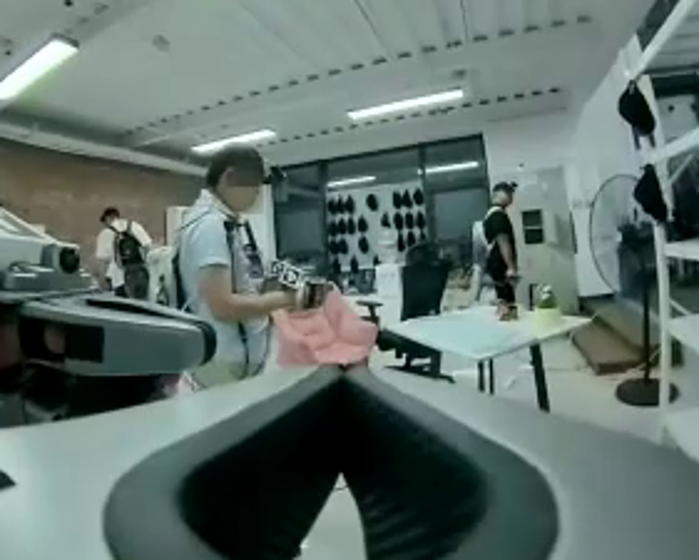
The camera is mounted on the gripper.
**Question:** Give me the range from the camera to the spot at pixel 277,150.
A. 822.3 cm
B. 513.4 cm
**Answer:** B

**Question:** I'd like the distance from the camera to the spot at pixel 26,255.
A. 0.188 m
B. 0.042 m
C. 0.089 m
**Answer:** A

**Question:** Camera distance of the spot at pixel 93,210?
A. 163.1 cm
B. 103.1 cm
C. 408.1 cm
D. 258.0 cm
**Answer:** C

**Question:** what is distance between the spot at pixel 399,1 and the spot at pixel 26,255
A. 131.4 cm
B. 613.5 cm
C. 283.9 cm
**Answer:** C

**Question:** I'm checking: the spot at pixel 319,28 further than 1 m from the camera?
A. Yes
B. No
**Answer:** A

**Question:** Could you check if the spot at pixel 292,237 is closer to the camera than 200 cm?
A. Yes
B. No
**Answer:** B

